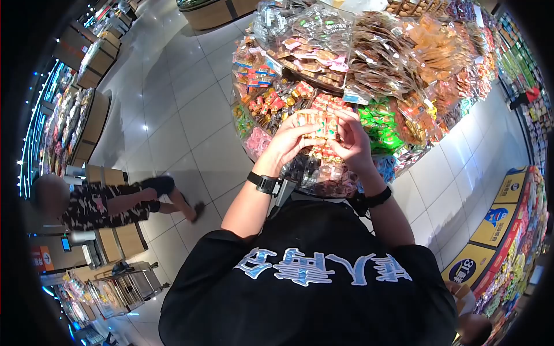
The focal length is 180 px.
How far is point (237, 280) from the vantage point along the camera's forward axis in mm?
206

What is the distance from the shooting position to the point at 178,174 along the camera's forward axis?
162.6 cm

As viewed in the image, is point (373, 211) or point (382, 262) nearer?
point (382, 262)

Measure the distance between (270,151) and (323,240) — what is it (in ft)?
0.681

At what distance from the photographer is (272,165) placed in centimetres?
38.3

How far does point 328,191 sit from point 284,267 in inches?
26.98

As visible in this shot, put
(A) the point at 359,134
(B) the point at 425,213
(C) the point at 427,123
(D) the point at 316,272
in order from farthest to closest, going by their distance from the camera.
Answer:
1. (B) the point at 425,213
2. (C) the point at 427,123
3. (A) the point at 359,134
4. (D) the point at 316,272

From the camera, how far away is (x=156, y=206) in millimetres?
1128

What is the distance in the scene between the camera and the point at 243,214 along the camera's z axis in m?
0.365

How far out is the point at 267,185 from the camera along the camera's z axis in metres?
0.377

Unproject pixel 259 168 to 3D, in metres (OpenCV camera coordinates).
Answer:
(-0.062, -0.007, 0.380)

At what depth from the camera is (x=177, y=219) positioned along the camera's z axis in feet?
4.777

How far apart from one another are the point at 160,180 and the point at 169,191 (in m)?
0.134

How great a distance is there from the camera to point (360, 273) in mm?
211

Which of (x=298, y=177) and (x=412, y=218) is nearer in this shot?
(x=298, y=177)

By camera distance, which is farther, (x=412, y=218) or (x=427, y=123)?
(x=412, y=218)

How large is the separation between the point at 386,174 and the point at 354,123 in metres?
0.641

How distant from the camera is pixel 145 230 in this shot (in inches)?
60.15

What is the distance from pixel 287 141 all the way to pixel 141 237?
227.5cm

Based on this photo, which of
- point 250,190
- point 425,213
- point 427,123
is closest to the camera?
point 250,190

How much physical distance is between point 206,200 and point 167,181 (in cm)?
51.0

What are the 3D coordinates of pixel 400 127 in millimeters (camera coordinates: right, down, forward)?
(473, -186, 624)

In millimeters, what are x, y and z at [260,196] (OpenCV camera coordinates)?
(-60, 52, 377)
